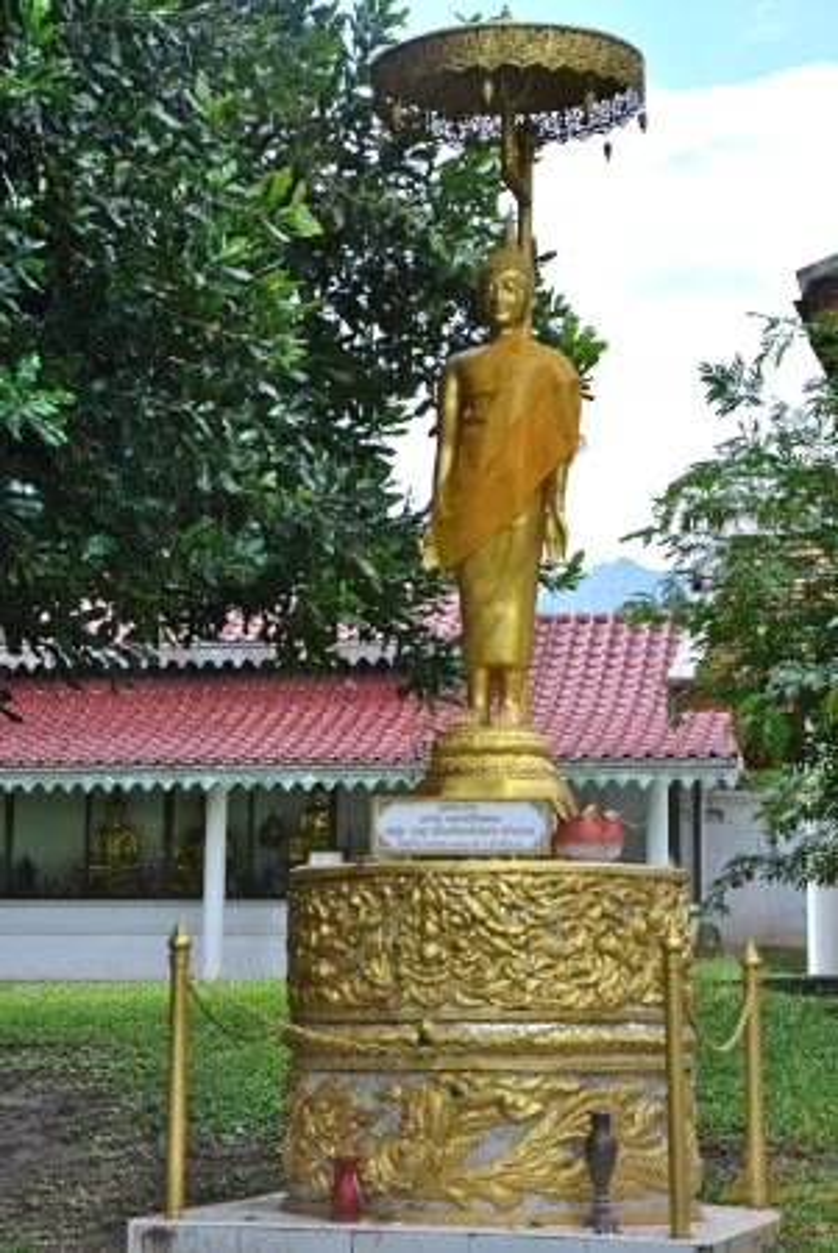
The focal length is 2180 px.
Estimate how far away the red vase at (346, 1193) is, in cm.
820.7
